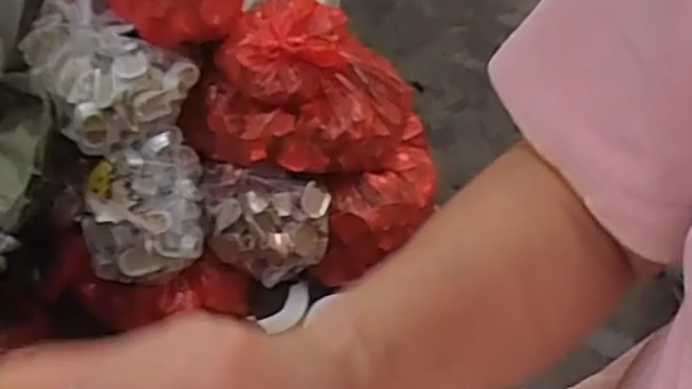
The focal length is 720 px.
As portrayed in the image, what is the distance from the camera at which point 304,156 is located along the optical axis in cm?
105.8

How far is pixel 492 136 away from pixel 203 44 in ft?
2.417

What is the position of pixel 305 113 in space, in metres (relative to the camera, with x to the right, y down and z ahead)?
(-0.060, -0.118, 1.055)

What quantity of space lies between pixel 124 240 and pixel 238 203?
174 mm

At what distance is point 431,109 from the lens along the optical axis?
1.580 m

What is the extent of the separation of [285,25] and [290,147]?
0.173 meters

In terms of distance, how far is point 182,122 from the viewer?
108.5 centimetres

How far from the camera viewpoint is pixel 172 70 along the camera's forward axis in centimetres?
100.1

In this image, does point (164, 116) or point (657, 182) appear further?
point (164, 116)

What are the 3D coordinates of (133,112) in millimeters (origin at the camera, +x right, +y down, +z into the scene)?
(-287, -111, 975)

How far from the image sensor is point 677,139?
0.236 meters

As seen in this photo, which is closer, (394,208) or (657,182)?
(657,182)

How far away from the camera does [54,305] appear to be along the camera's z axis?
105.1 centimetres

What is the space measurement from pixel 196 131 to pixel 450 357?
888 mm

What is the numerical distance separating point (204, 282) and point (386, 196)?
0.321 meters

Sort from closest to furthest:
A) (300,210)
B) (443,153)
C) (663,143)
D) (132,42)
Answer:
(663,143), (132,42), (300,210), (443,153)

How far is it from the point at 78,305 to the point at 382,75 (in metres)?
0.598

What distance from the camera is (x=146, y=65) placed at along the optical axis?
0.959 metres

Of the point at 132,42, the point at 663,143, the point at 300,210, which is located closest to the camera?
the point at 663,143

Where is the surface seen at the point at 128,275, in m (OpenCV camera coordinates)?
(-0.301, 0.112, 0.999)

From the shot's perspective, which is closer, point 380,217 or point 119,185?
point 119,185

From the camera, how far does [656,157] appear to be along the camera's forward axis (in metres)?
0.243

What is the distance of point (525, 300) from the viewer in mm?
264
